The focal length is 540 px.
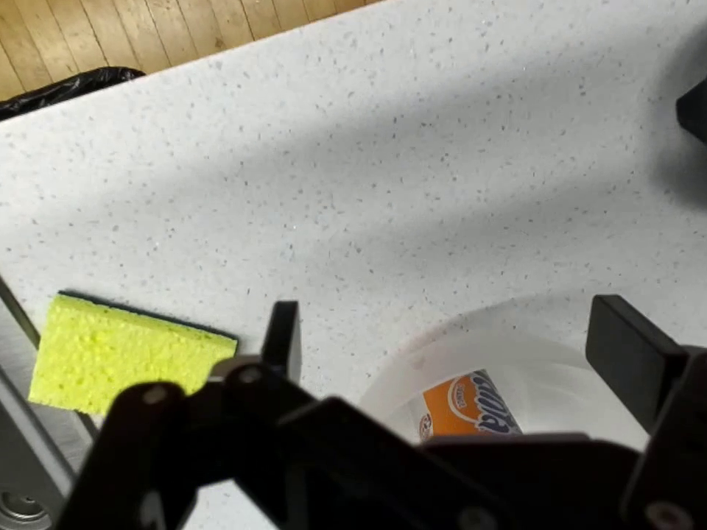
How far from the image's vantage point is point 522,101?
0.307 meters

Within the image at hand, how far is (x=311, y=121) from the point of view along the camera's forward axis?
298 mm

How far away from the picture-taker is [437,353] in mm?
356

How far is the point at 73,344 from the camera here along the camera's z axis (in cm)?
31.3

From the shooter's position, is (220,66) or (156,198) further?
(156,198)

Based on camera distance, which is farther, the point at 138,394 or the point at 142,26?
the point at 142,26

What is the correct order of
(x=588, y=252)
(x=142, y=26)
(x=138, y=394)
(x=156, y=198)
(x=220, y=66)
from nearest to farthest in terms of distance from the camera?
(x=138, y=394) < (x=220, y=66) < (x=156, y=198) < (x=588, y=252) < (x=142, y=26)

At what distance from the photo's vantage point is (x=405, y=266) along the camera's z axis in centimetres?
33.8

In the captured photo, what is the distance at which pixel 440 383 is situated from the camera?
32.7 centimetres

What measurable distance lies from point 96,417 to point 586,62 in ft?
1.220

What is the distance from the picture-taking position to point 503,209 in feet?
1.083

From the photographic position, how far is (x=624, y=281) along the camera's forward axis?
0.358 m

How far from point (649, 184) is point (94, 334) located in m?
0.345

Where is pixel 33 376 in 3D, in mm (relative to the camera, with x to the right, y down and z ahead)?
(-189, 66, 316)

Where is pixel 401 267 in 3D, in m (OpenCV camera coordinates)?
(0.030, 0.002, 0.338)

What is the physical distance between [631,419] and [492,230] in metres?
0.183

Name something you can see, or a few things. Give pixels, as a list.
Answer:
- can (460, 405)

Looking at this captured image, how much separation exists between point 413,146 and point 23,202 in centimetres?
22.1
